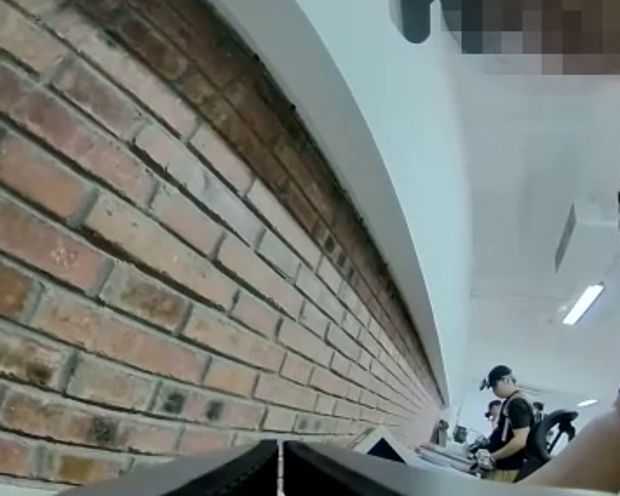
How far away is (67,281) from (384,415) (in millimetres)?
1318

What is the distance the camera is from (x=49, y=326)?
191 millimetres

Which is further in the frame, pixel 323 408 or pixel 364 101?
pixel 323 408

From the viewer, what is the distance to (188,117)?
0.35 m

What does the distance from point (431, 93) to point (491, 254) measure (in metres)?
2.75

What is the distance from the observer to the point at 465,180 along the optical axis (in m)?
2.21

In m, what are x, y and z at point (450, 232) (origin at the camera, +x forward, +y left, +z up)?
(1.307, -0.711, 0.100)

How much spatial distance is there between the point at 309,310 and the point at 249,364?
19.4 centimetres

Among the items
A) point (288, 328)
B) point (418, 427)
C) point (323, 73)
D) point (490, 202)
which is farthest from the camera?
point (490, 202)

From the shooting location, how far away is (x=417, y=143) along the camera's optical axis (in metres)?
0.74

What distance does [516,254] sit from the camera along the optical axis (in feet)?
9.26

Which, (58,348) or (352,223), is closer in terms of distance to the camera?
(58,348)

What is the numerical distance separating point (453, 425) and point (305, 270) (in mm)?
5424

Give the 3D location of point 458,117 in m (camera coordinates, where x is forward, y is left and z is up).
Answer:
(1.869, -1.112, 1.015)

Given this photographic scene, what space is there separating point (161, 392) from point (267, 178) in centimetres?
39.2

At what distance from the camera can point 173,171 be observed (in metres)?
0.33

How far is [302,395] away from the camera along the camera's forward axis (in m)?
0.55

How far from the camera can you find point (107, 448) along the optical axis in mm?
209

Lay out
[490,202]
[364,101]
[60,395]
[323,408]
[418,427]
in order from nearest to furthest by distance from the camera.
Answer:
[60,395] < [364,101] < [323,408] < [418,427] < [490,202]

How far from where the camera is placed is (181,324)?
325mm

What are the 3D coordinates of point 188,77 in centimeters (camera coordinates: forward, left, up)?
(35.0, 16.8, 26.2)

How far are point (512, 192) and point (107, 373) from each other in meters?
3.09

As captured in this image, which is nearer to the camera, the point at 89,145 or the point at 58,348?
the point at 58,348
